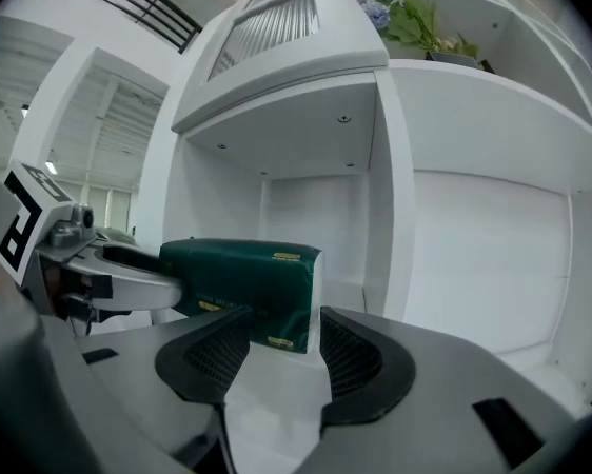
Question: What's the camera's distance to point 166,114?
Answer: 29.5 inches.

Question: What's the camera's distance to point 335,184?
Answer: 13.7 inches.

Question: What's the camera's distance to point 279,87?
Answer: 5.0 inches.

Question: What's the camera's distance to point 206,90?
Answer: 5.9 inches.

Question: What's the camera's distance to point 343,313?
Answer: 3.4 inches.

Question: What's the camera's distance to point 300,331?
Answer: 3.6 inches.

